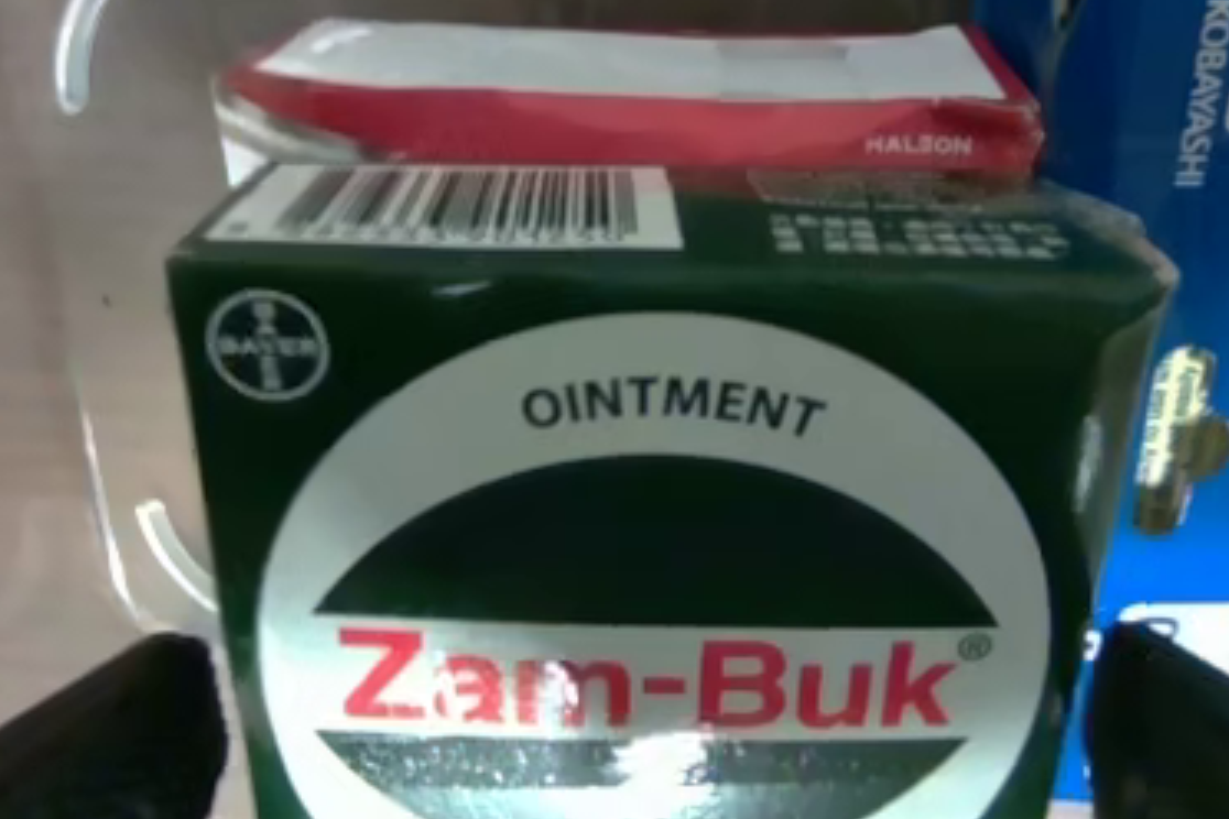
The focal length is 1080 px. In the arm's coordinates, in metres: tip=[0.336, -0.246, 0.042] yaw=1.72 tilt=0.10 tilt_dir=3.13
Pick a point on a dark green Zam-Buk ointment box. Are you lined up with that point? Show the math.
Dark green Zam-Buk ointment box: pixel (652, 602)
Where the gripper would land: (615, 685)
Offset right in the picture ≈ 0.002 m
Offset up in the picture ≈ 0.020 m
Picture right, in the arm's axes = (cos(yaw), sin(yaw)) = (cos(1.72), sin(1.72)) = (-0.149, 0.989)
Picture up, in the arm's axes = (-sin(yaw), cos(yaw)) = (-0.989, -0.149)
Move = offset right × picture right + offset up × picture up = 0.002 × (-0.149, 0.989) + 0.020 × (-0.989, -0.149) = (-0.020, -0.001) m
Target = tip + move = (0.336, -0.246) + (-0.020, -0.001) = (0.316, -0.247) m
Length of the move = √((-0.020)² + (-0.001)²) = 0.02002 m
Lined up (within 0.02 m)? 0.02002 ≥ 0.02, so no
